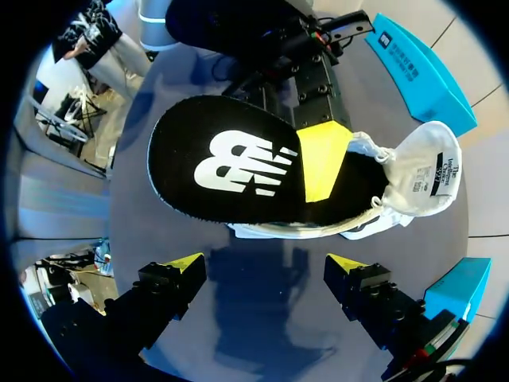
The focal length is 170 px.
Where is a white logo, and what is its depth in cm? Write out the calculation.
Location: (239, 165)
Edges: (234, 191), (253, 135)
Apparent size = √((253 − 234)² + (191 − 135)²) = 59 px
Physical size ≈ 2.5 cm
Depth = focal length × physical size ÷ apparent size = 170 × 2.5 ÷ 59 = 7.2 cm
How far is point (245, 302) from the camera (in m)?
0.196
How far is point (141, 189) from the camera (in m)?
0.213
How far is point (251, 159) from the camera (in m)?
0.070
